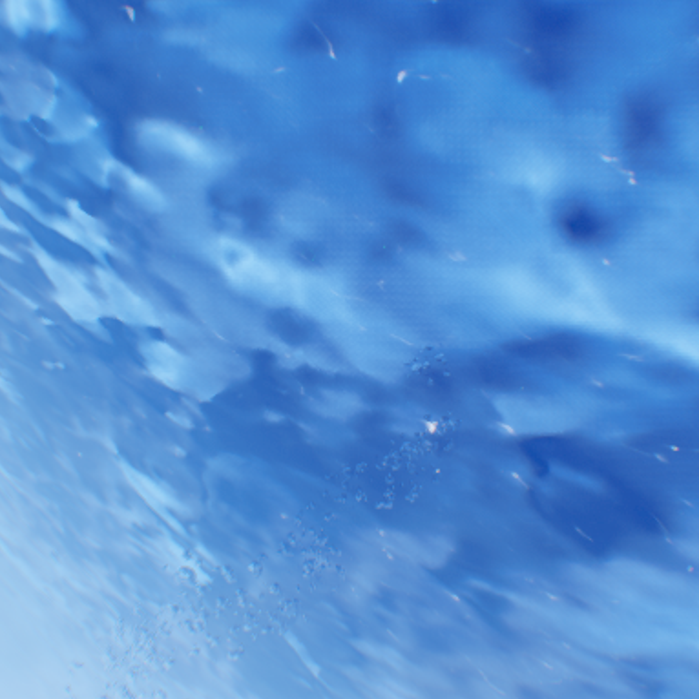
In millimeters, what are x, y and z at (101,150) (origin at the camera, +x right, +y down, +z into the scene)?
(-4766, -3835, 10990)

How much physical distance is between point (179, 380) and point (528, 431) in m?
8.23

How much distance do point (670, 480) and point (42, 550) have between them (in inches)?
1146

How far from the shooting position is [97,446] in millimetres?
18389

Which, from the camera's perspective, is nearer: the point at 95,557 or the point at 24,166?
the point at 24,166

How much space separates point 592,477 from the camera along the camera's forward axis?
347 inches

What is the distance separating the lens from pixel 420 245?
831 centimetres

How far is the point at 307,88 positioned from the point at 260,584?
13957mm

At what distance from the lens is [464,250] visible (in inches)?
314

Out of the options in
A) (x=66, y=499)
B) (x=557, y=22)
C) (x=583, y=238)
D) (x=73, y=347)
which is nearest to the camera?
(x=557, y=22)

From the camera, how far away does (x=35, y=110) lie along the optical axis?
11430 millimetres

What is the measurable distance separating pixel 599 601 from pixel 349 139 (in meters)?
8.55

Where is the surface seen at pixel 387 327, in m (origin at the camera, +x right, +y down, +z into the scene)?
(0.61, -0.37, 9.44)

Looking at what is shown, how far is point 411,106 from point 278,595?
14069 mm

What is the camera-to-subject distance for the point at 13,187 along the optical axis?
1333cm

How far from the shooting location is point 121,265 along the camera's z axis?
12.6 metres

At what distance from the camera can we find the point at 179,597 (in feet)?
70.0

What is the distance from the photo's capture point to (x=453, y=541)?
11344 millimetres

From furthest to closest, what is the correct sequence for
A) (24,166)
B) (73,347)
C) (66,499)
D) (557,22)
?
(66,499) → (73,347) → (24,166) → (557,22)

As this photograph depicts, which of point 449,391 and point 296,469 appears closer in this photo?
point 449,391

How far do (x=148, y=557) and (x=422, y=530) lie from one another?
1319 cm

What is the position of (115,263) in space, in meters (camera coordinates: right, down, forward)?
(-5.13, -1.91, 12.68)

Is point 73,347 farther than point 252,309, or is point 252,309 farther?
point 73,347
